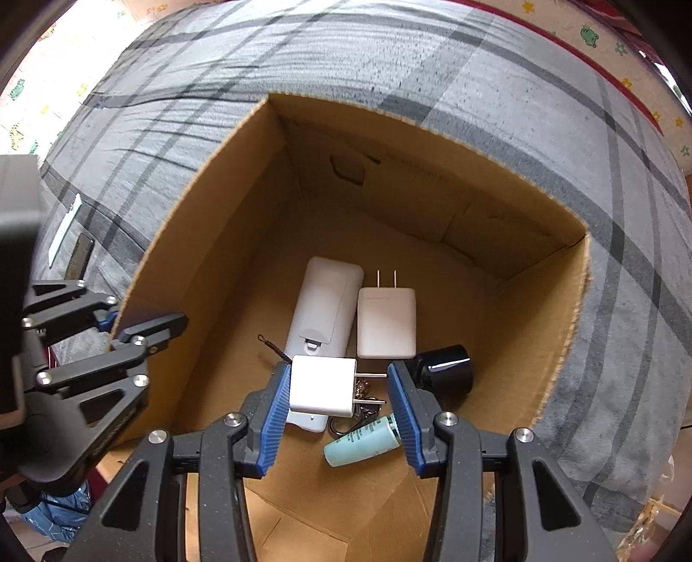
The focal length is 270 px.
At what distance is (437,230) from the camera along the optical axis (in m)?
0.190

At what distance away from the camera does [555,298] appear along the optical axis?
4.35 inches

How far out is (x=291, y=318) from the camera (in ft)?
0.702

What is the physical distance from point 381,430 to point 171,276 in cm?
17.3

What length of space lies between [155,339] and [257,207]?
12.0 cm

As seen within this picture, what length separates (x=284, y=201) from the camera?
220 mm

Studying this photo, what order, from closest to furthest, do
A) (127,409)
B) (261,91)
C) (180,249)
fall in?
1. (127,409)
2. (180,249)
3. (261,91)

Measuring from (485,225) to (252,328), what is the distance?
19.6 centimetres

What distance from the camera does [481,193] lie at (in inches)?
5.02

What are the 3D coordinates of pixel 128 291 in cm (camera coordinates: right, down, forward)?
(-12.2, -0.5, 11.6)

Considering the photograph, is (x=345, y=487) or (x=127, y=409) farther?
(x=345, y=487)

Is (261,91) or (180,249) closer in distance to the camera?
(180,249)

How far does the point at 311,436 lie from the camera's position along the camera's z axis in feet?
0.642

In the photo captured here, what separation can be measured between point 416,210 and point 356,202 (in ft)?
0.182

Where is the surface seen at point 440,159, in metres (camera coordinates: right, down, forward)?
(0.054, -0.077, 0.124)

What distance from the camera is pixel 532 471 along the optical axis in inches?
1.76

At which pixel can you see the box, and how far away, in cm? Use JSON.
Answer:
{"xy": [208, 182], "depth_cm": 13.2}

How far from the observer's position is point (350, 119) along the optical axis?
129mm
